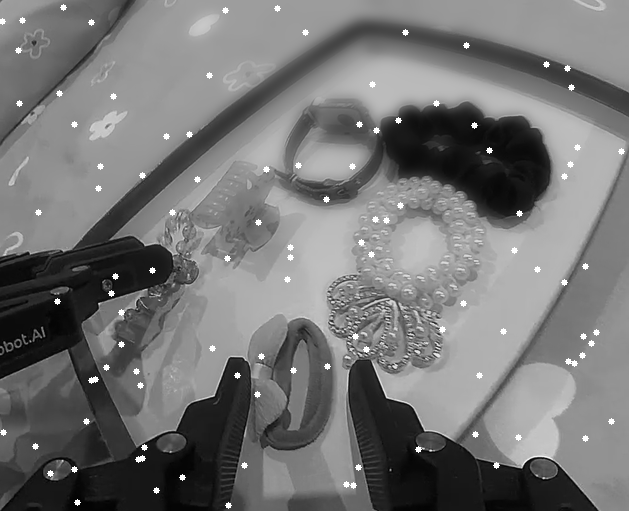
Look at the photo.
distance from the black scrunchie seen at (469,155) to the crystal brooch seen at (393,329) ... 0.085 meters
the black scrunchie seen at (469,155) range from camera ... 0.162 meters
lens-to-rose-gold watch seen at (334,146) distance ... 0.219 meters
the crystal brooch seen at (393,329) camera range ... 0.141 meters
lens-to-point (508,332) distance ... 0.132 meters
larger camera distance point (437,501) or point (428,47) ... point (428,47)
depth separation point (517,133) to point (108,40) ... 0.296 meters
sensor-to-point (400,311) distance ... 0.144 meters
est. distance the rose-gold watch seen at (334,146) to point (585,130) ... 0.149 meters
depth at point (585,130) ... 0.171 meters
